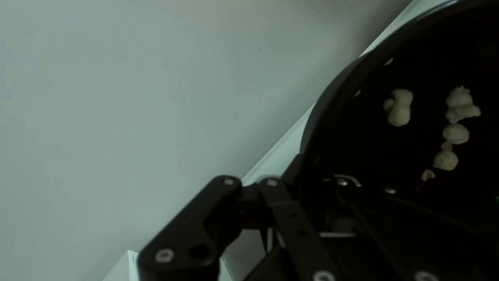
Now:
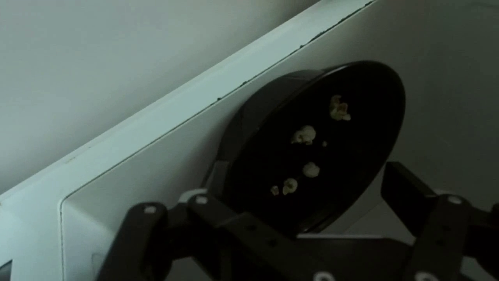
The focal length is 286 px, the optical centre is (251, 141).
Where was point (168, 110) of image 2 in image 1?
[284, 155]
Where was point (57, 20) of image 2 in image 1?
[189, 105]
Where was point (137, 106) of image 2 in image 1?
[252, 157]
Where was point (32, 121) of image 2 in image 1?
[179, 190]
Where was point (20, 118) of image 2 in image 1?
[171, 189]
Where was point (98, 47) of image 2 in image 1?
[219, 117]
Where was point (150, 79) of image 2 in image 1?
[259, 131]
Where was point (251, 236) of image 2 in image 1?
on the gripper
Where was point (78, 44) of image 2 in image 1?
[205, 119]
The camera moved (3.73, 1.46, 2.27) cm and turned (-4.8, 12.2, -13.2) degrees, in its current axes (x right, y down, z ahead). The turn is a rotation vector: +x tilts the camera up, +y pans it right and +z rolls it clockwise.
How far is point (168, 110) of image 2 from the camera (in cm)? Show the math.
Same point in image 1: (284, 155)
Lens distortion: small
Without the rotation = (284, 155) rotated by (4.8, -12.2, 13.2) degrees = (222, 131)
Parallax in x = 222 - 168 = 54 px
Pixels from centre = 222 - 251 = -29 px
Depth = (focal length * move right - pixels from centre * move ahead) / parallax = (286 * 3.73 - (-29) * 2.27) / 54 = (1066.78 - (-65.83)) / 54 = 1132.61 / 54 = 21.0 cm
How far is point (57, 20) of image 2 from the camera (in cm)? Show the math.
Same point in image 1: (189, 105)
Lens distortion: small
Without the rotation = (189, 105) rotated by (4.8, -12.2, 13.2) degrees = (134, 55)
Parallax in x = 134 - 57 = 77 px
Pixels from centre = 134 - 251 = -117 px
Depth = (focal length * move right - pixels from centre * move ahead) / parallax = (286 * 3.73 - (-117) * 2.27) / 77 = (1066.78 - (-265.59)) / 77 = 1332.37 / 77 = 17.3 cm
